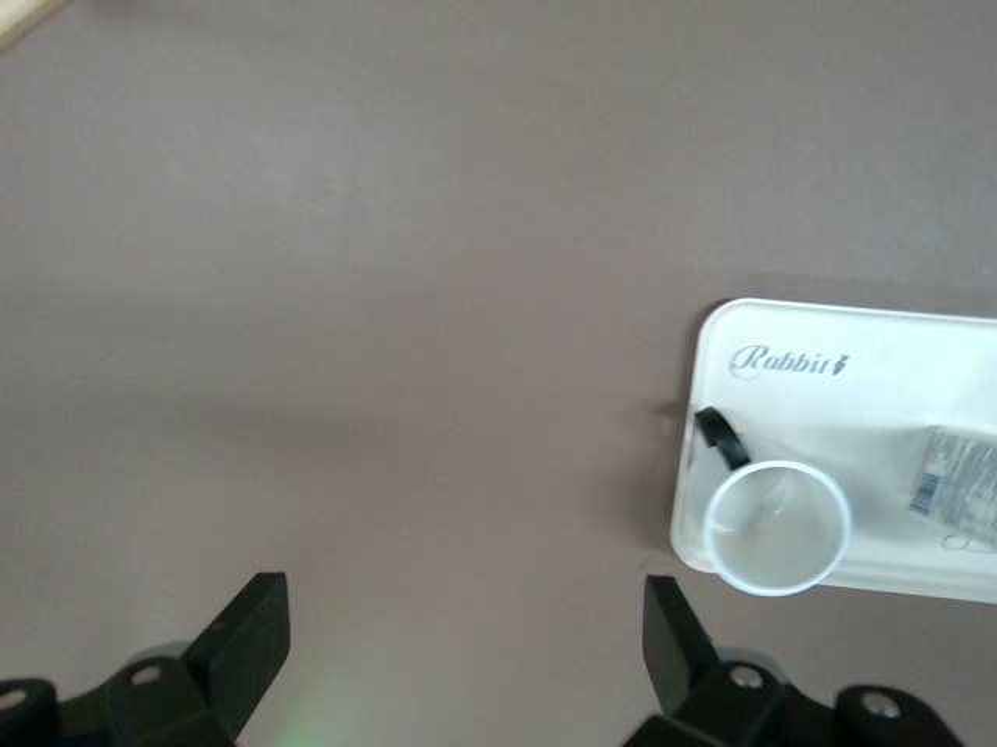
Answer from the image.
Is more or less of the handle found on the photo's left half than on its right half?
less
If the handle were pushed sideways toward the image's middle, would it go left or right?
left
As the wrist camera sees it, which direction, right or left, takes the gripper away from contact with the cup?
left
